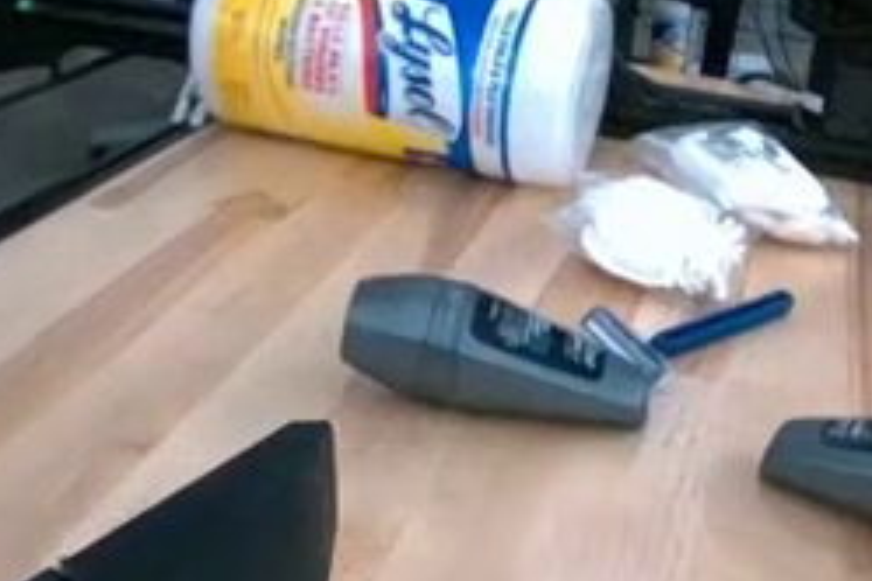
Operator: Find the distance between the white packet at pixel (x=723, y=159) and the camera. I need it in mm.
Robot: Depth: 566 millimetres.
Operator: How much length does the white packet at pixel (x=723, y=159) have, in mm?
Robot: I'd put the white packet at pixel (x=723, y=159) at 106 millimetres.
